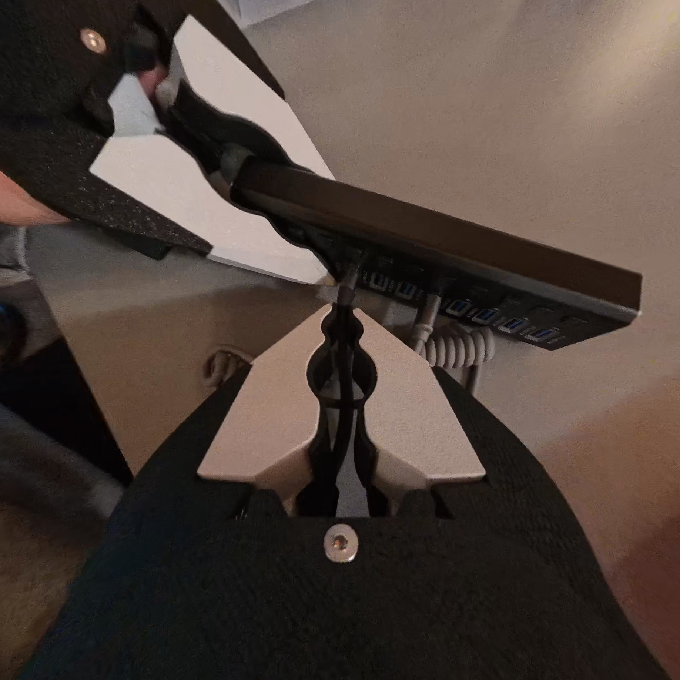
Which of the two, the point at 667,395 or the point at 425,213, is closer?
the point at 425,213

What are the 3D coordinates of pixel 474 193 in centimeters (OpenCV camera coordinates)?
(8.6, -9.4, 18.7)

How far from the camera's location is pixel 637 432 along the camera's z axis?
15.4 centimetres

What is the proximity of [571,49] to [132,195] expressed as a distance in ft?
1.078

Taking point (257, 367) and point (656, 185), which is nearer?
point (257, 367)

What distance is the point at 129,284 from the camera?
0.530 feet

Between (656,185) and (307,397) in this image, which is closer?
(307,397)

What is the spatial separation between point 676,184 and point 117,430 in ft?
1.203

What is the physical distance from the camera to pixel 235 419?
0.257ft

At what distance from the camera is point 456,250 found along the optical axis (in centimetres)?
11.4

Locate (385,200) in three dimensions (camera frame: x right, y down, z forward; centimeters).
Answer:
(1.9, -5.7, 12.0)

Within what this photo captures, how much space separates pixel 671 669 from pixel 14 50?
1.056ft

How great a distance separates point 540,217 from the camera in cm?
18.4

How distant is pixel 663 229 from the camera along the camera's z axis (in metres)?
0.186

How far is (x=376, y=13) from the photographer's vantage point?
0.225m

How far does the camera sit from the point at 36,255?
16.3 cm

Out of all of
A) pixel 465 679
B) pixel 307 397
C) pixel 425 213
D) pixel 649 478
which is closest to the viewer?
pixel 465 679

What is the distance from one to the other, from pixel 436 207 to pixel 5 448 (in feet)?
1.195

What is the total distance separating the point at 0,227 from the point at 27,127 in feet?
0.380

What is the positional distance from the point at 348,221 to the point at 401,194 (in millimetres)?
88

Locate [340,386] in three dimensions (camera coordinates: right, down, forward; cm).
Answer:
(0.1, 2.3, 14.7)

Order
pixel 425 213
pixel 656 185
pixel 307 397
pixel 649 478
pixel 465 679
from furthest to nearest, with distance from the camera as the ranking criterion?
pixel 656 185
pixel 649 478
pixel 425 213
pixel 307 397
pixel 465 679

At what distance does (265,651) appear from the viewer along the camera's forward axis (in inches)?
1.58
